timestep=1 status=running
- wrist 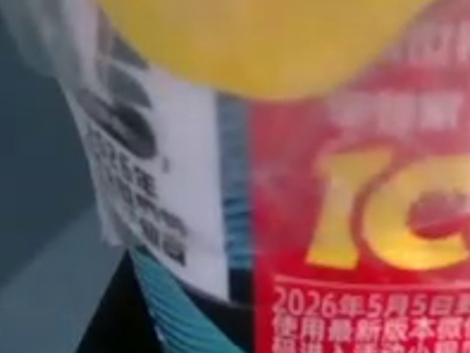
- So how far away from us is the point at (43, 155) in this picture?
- 0.440 m
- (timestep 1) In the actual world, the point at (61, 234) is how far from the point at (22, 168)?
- 0.052 m
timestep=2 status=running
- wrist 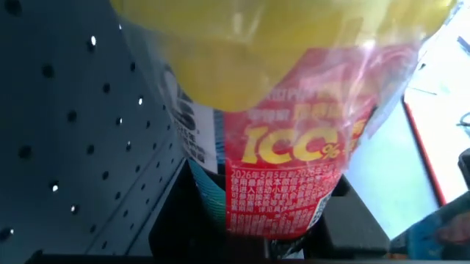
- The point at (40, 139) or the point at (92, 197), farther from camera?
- the point at (92, 197)
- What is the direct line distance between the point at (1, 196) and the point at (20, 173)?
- 0.009 m
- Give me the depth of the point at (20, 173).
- 0.091 m
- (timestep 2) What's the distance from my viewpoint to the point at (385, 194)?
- 0.271 m
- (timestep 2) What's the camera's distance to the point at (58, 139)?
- 0.104 m
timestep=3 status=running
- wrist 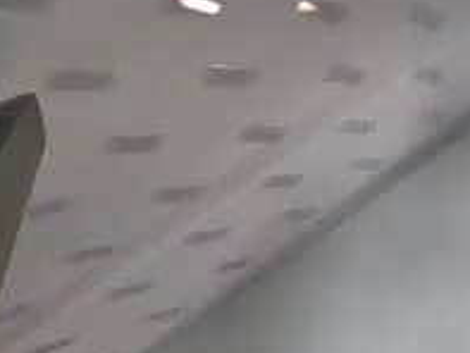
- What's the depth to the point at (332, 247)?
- 0.234 m
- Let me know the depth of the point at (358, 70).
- 0.190 m
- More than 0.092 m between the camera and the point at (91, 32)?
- yes
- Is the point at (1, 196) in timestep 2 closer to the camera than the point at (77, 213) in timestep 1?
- yes
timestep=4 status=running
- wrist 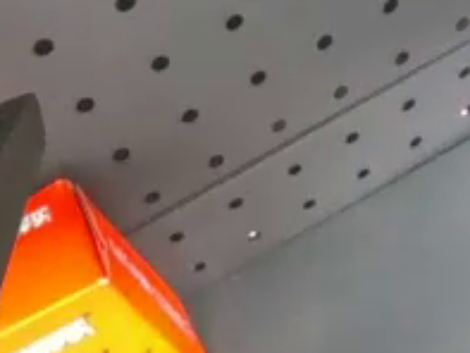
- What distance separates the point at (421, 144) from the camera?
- 0.303 m
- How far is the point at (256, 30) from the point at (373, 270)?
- 0.108 m
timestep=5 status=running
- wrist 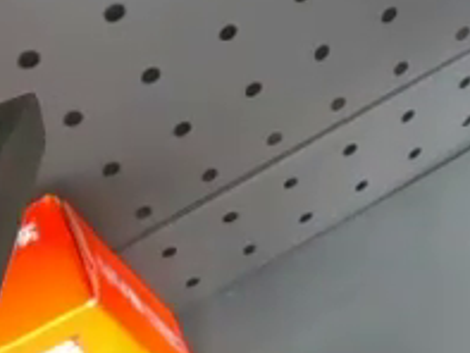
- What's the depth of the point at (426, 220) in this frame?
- 0.295 m
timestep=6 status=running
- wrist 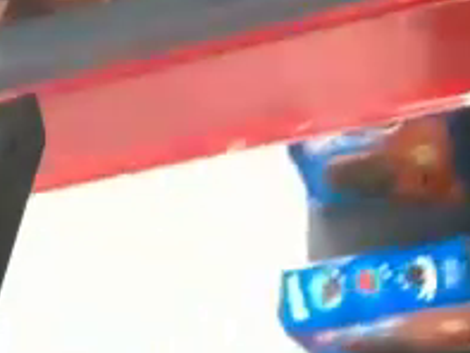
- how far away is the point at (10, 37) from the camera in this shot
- 0.229 m
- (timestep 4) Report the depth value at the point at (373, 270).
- 0.292 m
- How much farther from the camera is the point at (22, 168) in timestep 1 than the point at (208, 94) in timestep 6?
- 0.223 m
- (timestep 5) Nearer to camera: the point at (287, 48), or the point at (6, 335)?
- the point at (6, 335)
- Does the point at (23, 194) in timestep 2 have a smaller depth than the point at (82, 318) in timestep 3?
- yes
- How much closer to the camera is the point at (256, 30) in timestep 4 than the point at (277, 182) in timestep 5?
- 0.040 m
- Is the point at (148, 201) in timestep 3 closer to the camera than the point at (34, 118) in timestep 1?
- yes
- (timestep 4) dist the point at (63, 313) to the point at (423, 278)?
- 0.136 m
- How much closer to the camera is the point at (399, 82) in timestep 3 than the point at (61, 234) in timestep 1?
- 0.198 m
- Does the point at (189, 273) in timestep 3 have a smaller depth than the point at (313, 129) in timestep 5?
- yes
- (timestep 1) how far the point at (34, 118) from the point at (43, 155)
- 0.033 m
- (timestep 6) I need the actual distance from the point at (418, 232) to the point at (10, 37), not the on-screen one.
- 0.330 m
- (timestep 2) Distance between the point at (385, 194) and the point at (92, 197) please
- 0.287 m
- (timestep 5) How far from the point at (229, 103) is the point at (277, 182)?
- 0.044 m
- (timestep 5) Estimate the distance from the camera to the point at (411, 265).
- 0.285 m
